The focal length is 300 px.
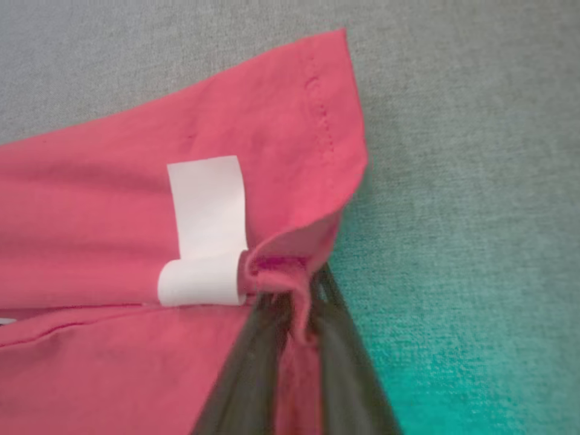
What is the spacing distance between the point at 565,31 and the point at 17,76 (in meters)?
0.282

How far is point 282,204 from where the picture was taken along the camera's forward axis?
0.108 m

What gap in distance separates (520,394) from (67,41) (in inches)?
10.80

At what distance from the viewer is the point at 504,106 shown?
0.108 meters

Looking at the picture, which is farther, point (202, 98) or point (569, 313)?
point (202, 98)

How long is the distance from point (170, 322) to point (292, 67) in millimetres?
103

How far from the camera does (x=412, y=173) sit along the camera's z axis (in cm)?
10.7

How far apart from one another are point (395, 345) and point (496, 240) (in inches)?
1.88

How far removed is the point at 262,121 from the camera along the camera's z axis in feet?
0.376

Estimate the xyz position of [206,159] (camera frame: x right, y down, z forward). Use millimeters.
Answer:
(-32, -22, 118)

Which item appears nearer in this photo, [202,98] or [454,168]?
[454,168]

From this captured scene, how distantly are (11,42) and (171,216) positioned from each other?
204 mm

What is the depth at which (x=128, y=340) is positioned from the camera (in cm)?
10.4

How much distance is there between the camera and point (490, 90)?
0.112m

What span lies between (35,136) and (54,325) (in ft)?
0.317

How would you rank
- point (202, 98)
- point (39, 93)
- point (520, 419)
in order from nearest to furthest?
point (520, 419), point (202, 98), point (39, 93)

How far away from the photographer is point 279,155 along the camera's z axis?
0.110 m

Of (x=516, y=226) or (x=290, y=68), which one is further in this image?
(x=290, y=68)

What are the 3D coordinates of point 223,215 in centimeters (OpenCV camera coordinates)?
(-2.4, 0.0, 11.0)

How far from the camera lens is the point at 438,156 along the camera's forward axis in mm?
107

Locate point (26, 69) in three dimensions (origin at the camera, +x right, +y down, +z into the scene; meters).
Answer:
(-0.160, -0.090, 0.182)

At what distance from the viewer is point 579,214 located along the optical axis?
9.2 cm

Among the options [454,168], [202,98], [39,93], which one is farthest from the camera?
[39,93]
